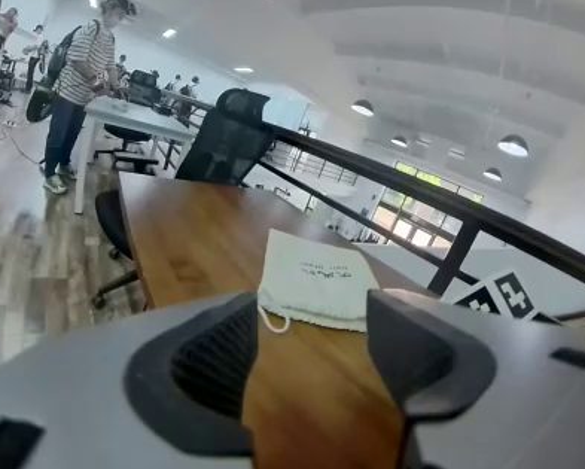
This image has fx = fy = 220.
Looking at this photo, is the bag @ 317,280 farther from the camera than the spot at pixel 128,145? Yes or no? no
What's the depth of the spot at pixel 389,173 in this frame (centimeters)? Estimated at 75.5 cm.
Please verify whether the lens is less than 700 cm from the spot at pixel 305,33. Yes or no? yes
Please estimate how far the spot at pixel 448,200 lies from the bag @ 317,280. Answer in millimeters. Around 515 mm, point to point.
